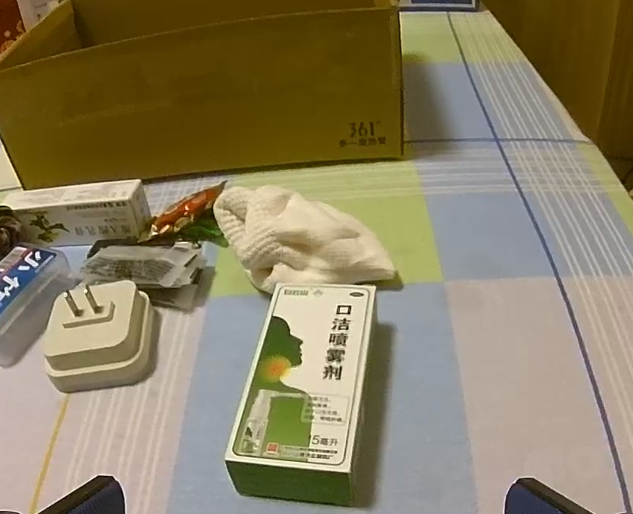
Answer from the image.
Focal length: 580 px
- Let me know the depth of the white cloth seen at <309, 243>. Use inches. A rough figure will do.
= 13
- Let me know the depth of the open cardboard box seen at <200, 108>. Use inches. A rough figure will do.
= 17
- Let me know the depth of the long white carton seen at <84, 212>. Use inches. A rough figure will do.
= 16
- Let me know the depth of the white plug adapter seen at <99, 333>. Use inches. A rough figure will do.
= 12
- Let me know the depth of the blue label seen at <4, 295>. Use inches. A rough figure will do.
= 14
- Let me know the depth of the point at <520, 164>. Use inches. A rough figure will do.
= 18
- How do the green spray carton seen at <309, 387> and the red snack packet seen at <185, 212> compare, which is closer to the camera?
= green spray carton
